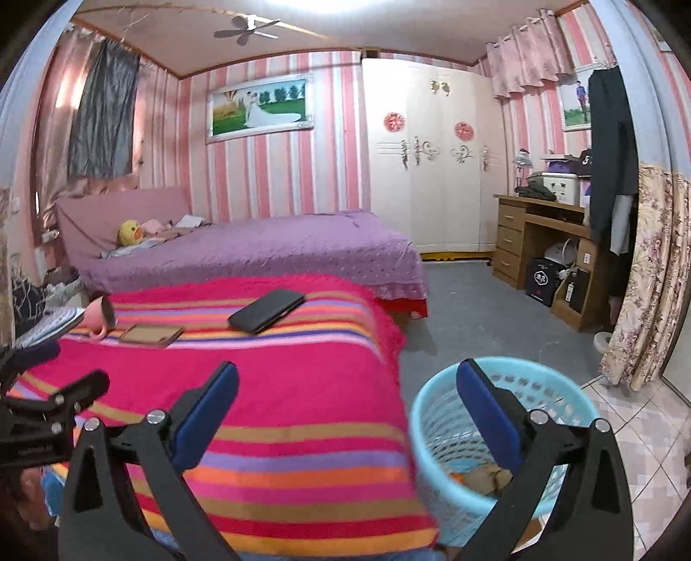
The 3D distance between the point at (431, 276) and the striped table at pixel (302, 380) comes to 2.06 meters.
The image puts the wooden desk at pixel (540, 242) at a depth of 1.70 meters.
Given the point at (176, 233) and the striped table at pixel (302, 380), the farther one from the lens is the point at (176, 233).
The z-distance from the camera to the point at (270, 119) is 2.63 meters.
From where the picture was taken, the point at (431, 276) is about 2.21 meters away.
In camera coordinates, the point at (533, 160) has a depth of 1.76 meters.
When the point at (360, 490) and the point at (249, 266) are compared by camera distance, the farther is the point at (249, 266).
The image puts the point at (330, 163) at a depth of 2.88 meters.
